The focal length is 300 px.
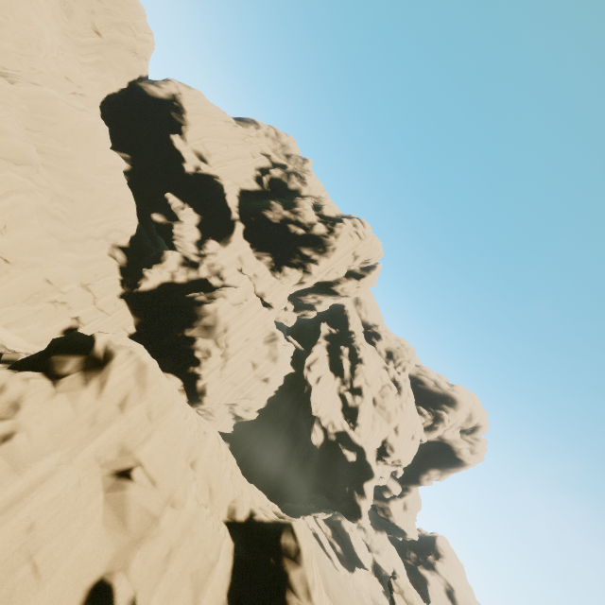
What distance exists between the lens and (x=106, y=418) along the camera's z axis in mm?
7875

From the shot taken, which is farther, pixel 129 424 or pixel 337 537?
pixel 337 537

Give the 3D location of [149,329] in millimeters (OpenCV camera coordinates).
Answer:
(-16387, 2892, 32469)

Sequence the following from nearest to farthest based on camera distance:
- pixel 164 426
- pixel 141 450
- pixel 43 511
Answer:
pixel 43 511 < pixel 141 450 < pixel 164 426

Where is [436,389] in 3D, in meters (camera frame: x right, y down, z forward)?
(30.81, 20.14, 69.69)

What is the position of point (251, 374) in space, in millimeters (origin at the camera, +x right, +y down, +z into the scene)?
(-6431, 9196, 38469)

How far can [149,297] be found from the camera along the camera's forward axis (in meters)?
31.2

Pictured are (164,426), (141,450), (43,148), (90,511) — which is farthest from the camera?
(43,148)

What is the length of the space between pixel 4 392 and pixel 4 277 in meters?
20.5

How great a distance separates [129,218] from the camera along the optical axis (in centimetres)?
3203

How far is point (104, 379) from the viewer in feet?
27.3

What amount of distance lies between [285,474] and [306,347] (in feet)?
71.0

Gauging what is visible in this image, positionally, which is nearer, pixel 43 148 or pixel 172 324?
pixel 43 148

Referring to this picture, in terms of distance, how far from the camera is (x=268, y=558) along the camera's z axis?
8234 millimetres

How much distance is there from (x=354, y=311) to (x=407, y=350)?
14.4 metres

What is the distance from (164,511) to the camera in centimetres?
736

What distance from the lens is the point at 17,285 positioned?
875 inches

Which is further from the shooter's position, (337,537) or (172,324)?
(337,537)

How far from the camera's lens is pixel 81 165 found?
2702cm

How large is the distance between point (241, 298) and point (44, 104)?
22.2 meters

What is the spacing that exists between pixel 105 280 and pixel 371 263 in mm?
35358

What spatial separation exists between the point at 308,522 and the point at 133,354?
69.5 metres

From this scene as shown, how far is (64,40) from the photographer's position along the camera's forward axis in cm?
3045
